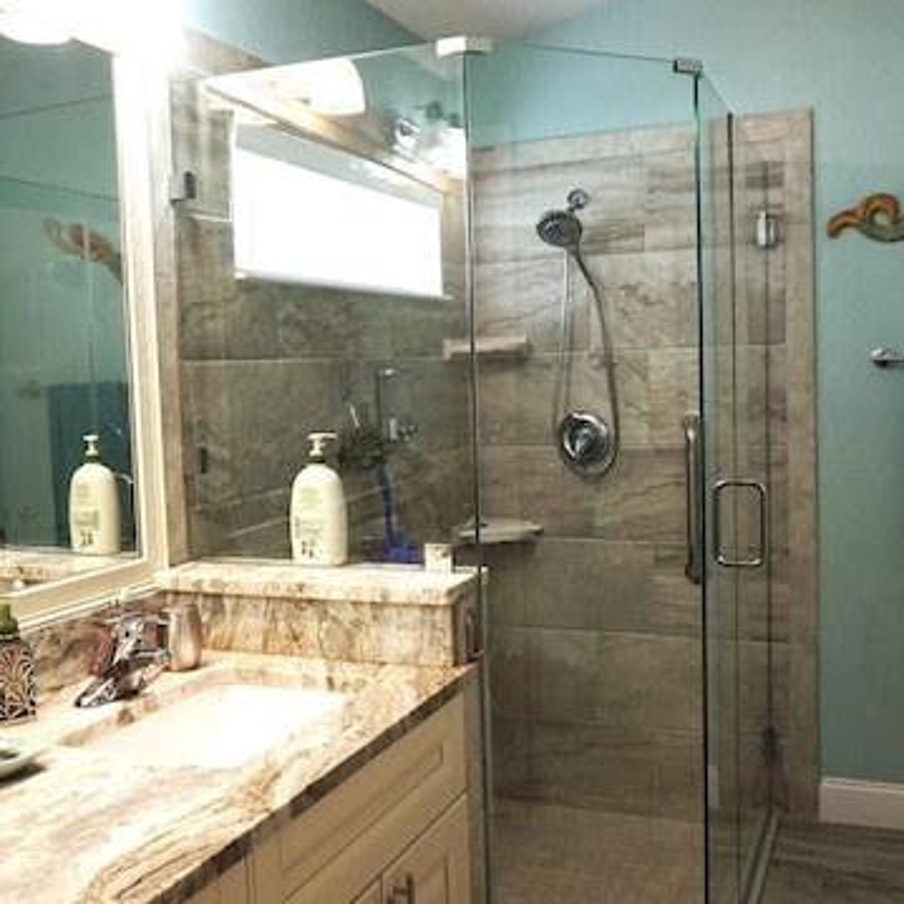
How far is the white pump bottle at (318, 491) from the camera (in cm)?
212.7
